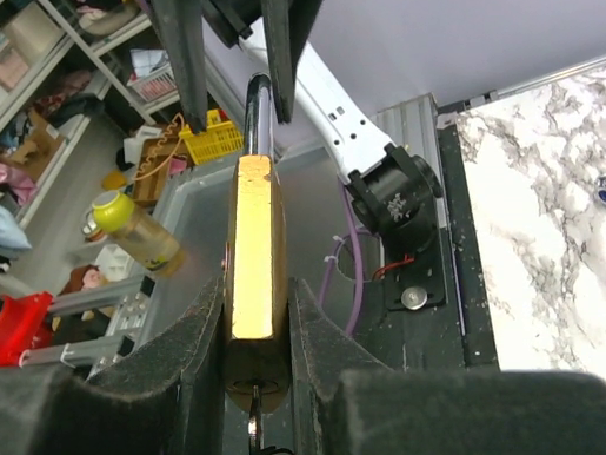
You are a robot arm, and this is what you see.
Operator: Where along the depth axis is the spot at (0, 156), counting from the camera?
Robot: 1.87 meters.
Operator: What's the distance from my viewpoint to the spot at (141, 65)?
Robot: 2.31 meters.
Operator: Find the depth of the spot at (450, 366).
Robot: 0.48 meters.
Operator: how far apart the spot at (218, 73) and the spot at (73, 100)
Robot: 2.03 meters.
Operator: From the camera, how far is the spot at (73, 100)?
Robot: 2.40 meters.
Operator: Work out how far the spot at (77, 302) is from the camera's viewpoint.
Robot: 0.86 meters.
